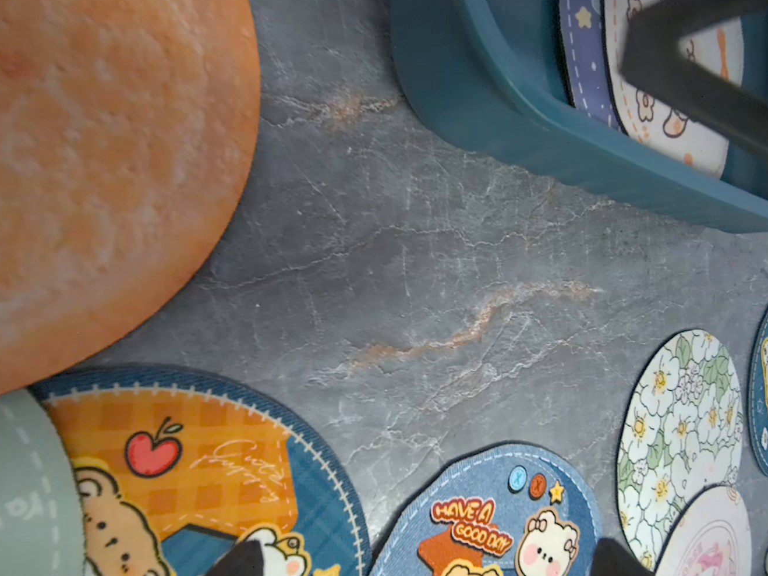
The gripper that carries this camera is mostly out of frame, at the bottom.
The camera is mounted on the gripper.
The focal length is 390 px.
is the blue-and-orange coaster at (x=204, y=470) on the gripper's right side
no
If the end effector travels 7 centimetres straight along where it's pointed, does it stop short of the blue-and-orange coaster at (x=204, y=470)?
no
